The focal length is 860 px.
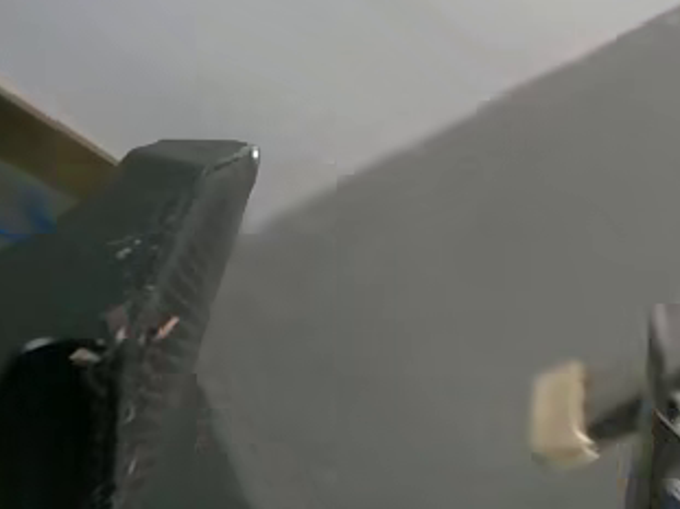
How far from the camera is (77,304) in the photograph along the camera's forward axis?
70mm

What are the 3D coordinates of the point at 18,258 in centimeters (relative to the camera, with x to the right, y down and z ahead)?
(-2.6, 0.0, 7.4)

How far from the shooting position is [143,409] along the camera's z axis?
2.91 inches

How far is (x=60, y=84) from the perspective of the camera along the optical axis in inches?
39.51

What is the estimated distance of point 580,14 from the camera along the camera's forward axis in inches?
35.60

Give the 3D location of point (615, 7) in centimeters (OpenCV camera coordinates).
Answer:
(30.0, -27.0, 89.7)

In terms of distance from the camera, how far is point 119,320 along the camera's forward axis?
0.222 feet

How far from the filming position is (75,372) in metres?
0.069

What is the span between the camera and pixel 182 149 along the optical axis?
90mm

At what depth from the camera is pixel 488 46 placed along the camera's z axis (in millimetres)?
944

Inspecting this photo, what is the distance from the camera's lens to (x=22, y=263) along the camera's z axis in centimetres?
7.4
